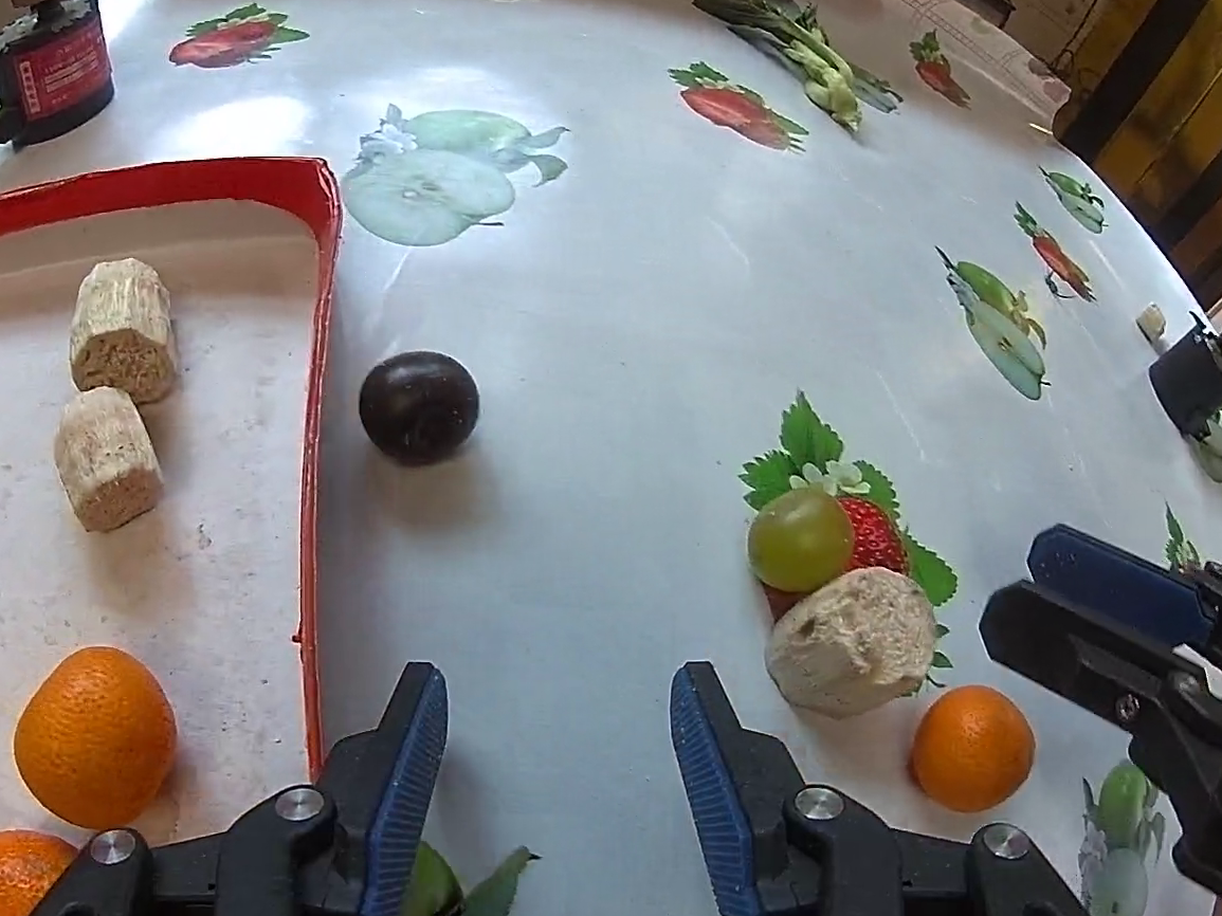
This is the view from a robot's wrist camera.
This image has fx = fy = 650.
The z-distance from the camera to the dark plum at x=418, y=401 is 0.143m.
The real width of the dark plum at x=418, y=401 is roughly 0.028m.
